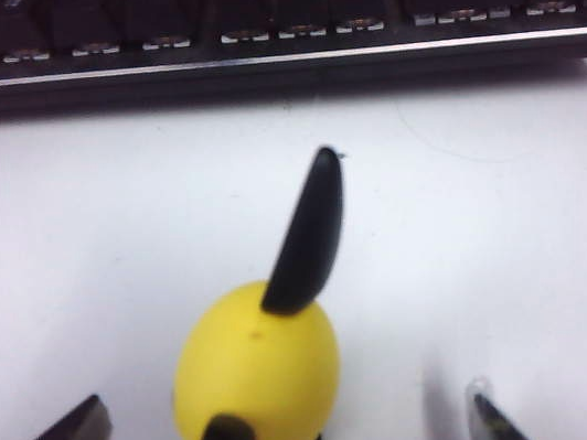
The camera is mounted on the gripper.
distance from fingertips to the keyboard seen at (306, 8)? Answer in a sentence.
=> The gap between the jaw tips and the keyboard seen at (306, 8) is about 121 mm.
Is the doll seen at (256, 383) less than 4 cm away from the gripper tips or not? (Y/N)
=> Y
